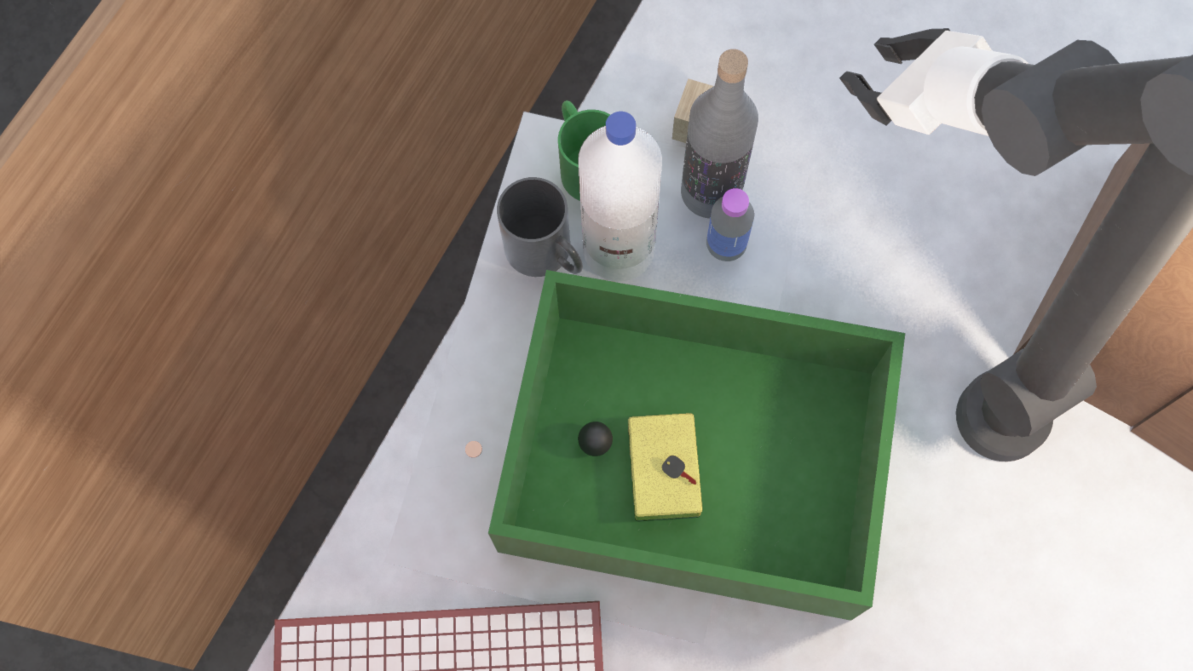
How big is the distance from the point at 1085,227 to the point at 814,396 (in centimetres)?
38.4

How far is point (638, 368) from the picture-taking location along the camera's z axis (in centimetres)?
149.8

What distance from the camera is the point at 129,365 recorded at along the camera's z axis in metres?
1.503

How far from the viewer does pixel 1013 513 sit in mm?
1441

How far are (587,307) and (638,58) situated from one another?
14.76 inches

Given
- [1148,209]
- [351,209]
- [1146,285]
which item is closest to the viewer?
[1148,209]

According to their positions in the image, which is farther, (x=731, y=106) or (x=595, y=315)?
(x=595, y=315)

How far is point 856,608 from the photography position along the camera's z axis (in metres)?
1.317

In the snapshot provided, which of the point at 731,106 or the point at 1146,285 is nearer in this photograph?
the point at 1146,285

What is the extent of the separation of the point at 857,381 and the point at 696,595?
31.5 centimetres

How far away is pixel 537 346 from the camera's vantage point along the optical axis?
4.542 feet

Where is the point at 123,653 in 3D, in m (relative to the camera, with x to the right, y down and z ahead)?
(-0.817, 0.549, 2.192)

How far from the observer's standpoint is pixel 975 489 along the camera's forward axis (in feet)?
4.758

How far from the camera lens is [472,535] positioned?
143.8cm

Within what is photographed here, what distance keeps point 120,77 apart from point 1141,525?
3.907 ft

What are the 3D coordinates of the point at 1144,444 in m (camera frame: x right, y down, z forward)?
(0.632, 0.126, 1.465)

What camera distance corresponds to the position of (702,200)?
1521 mm

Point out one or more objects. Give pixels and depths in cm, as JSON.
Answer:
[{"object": "mug", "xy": [535, 220], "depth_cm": 156.1}, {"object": "bottle", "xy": [719, 137], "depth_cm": 137.8}]
